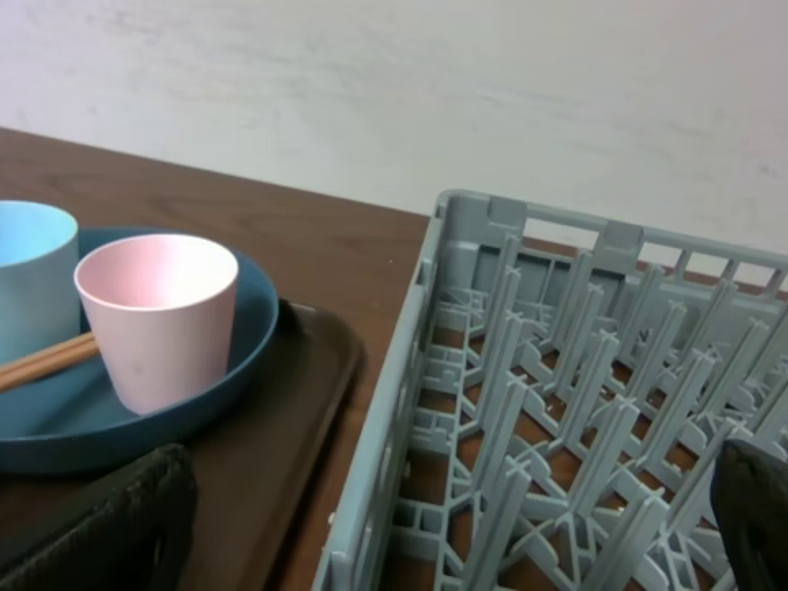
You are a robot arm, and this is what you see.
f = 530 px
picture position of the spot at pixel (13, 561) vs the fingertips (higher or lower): lower
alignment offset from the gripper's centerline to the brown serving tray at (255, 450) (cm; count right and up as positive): (-10.4, -12.9)
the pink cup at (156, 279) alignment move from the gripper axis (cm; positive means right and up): (-16.6, -4.9)
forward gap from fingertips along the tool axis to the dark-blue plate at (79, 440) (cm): 11.1
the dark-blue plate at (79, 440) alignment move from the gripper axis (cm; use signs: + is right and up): (-16.0, -8.4)
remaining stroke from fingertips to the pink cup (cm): 20.8
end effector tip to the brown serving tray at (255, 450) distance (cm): 22.9
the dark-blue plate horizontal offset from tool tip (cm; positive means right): -16.0
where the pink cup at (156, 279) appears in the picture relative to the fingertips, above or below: above
